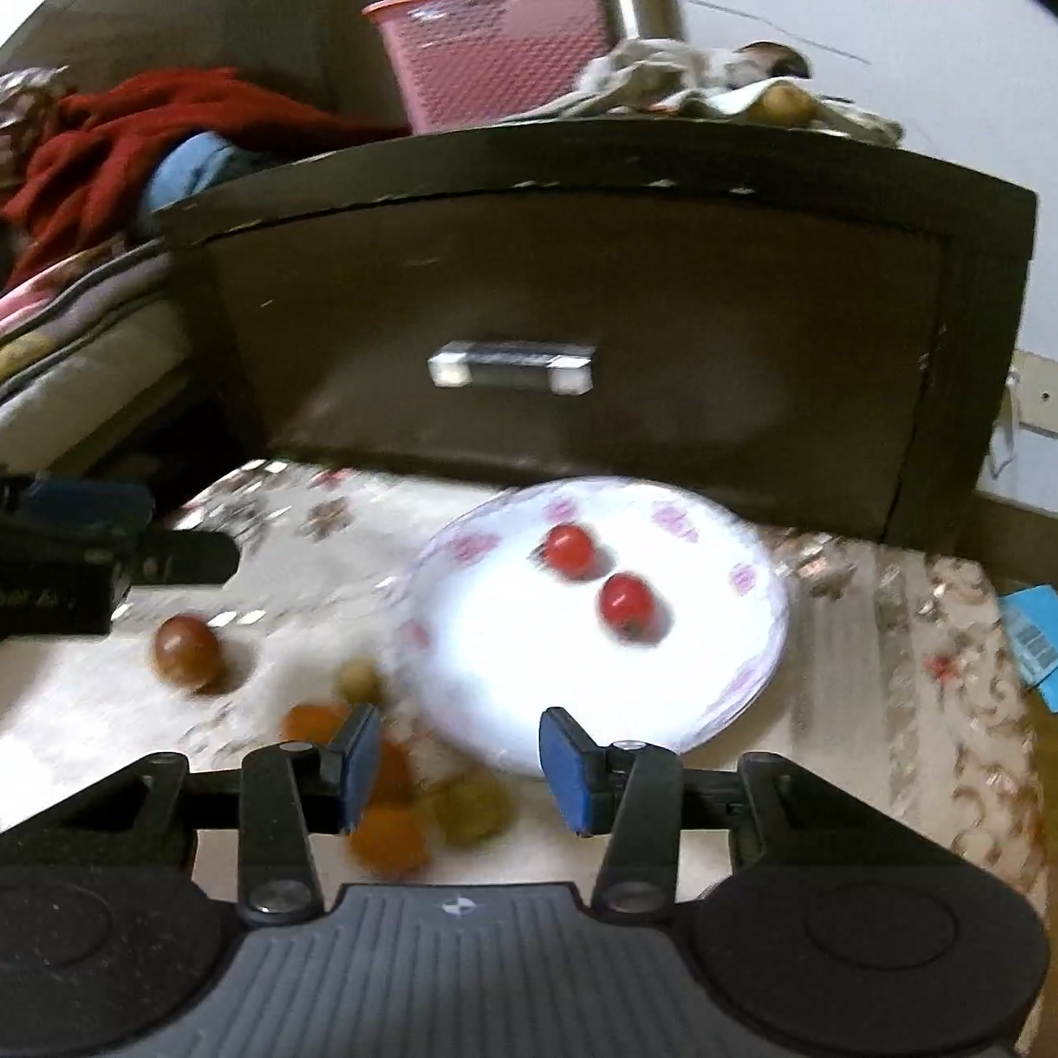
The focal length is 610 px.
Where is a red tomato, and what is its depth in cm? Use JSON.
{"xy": [628, 608], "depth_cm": 27.1}
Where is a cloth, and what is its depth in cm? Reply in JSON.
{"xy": [94, 163], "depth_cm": 37.7}
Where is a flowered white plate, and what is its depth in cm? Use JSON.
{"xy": [497, 640], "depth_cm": 29.2}
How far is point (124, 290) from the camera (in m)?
0.38
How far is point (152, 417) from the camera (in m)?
0.44
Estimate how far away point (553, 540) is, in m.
0.30
